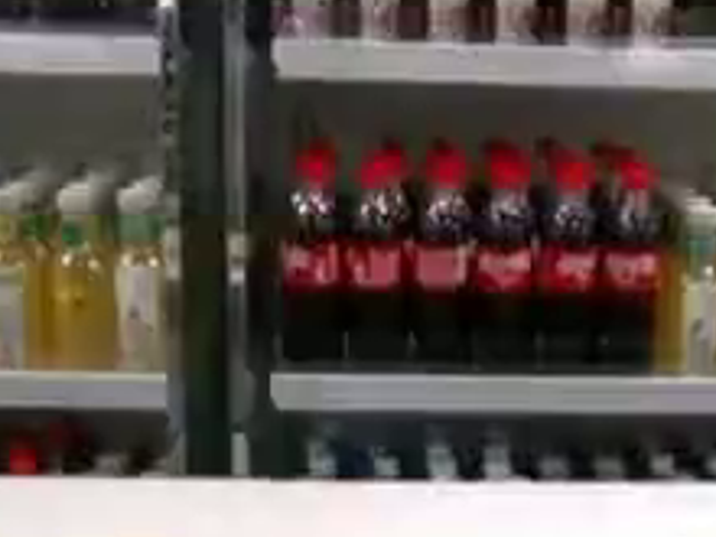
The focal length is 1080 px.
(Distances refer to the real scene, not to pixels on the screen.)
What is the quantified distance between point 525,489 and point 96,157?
98.6 cm

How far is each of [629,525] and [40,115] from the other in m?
1.12

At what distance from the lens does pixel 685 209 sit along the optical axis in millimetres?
1194

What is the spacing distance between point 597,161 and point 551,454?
0.38m

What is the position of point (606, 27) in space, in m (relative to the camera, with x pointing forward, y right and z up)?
(1.202, 0.277, 0.265)

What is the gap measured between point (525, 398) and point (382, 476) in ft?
0.80

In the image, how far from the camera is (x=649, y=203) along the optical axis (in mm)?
1208

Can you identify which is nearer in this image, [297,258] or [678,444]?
[297,258]

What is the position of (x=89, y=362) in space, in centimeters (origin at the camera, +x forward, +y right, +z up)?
(123.3, -30.0, -10.8)

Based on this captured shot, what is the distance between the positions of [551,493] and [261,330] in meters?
0.57

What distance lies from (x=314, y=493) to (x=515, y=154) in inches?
25.97

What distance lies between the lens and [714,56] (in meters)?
1.16

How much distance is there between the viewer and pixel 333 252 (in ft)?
3.96

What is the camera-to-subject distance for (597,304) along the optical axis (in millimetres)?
1204

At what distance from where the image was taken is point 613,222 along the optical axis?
3.911 ft

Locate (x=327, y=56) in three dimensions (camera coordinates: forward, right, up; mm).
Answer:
(1167, -30, 221)

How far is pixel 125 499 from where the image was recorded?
2.194ft

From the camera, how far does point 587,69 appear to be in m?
1.17

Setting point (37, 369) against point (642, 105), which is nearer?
point (37, 369)

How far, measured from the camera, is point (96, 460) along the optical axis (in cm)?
136.4

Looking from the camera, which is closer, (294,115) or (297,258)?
(297,258)
